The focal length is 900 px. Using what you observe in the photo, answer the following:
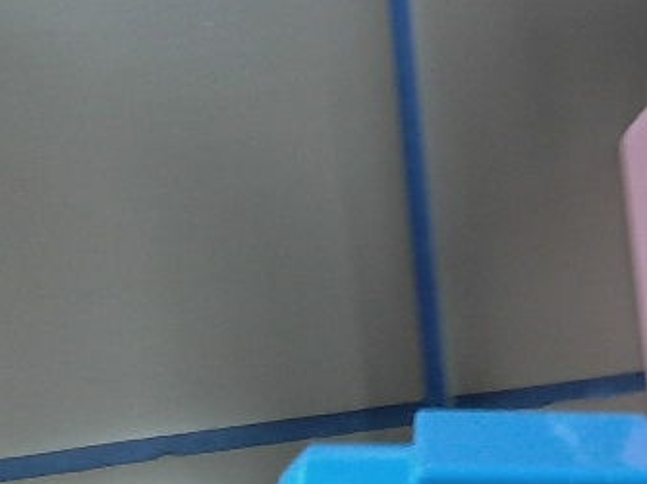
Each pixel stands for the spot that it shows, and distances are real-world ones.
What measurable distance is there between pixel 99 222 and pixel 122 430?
3.62 inches

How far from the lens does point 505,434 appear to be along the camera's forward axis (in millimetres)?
127

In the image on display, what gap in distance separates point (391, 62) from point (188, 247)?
12.4cm

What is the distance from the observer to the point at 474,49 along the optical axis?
413 mm

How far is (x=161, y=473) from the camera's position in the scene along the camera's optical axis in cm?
39.5

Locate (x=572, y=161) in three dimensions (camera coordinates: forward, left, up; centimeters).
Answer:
(40.7, -11.5, 3.8)

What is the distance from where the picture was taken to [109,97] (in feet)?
1.349

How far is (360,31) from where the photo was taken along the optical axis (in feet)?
1.359

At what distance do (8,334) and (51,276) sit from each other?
0.101 ft

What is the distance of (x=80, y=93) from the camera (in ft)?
1.349

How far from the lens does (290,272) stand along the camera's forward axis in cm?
40.3

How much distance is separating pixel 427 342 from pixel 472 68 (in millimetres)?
128

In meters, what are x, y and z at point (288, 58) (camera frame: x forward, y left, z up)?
(0.413, 0.015, 0.083)

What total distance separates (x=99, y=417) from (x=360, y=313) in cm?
12.2

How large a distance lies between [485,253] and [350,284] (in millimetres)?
63

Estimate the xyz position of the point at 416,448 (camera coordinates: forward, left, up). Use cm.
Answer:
(12.5, -1.3, -2.9)

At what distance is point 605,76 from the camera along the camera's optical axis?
411 millimetres

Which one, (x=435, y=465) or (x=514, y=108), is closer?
(x=435, y=465)

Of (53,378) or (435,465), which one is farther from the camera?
(53,378)

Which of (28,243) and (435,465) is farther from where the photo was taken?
(28,243)

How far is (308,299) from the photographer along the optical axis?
0.401 m
